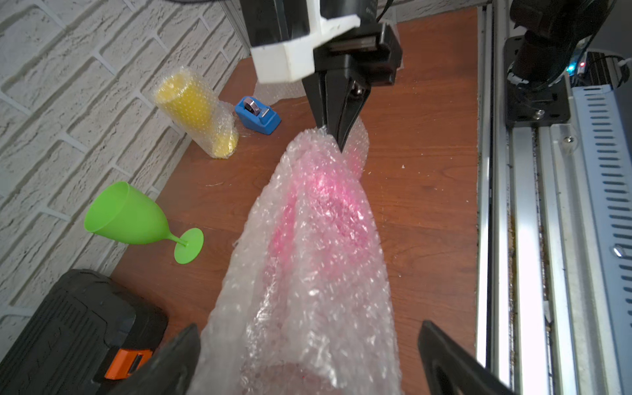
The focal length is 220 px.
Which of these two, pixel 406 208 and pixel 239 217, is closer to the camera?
pixel 406 208

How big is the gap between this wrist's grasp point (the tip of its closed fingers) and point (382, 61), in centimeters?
19.3

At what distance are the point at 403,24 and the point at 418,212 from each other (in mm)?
497

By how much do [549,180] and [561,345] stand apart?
19.0cm

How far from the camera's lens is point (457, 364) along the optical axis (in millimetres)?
69

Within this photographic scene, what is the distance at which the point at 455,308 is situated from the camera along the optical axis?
26.8 cm

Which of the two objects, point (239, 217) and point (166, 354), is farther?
point (239, 217)

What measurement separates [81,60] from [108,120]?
0.374ft

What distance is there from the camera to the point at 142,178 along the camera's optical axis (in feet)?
1.929

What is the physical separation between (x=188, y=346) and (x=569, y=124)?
504mm

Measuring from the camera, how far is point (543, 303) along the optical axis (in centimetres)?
24.8

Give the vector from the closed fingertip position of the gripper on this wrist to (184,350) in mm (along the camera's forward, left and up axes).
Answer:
(-14, 47, -1)

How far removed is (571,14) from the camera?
27.0 centimetres

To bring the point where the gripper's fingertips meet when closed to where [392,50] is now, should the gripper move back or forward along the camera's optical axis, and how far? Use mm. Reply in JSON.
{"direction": "forward", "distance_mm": 84}

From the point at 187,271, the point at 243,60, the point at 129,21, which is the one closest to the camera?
the point at 187,271

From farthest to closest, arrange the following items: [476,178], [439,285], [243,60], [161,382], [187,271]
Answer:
[243,60]
[187,271]
[476,178]
[439,285]
[161,382]

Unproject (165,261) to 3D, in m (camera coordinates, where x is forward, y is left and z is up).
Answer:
(0.465, 0.308, -0.117)

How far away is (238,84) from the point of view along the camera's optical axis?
0.712 m

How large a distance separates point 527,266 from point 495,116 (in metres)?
0.234

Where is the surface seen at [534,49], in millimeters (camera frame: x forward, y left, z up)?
(325, -327, 211)

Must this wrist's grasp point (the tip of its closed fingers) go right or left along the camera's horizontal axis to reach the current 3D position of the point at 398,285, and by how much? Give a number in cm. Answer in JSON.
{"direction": "right", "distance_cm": 11.7}

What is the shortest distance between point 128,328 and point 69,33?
54.8cm

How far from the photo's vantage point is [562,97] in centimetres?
33.0

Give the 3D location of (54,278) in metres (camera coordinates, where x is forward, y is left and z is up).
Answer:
(0.461, 0.540, -0.151)

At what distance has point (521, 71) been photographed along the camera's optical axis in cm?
35.5

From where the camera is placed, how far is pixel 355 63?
19.1 centimetres
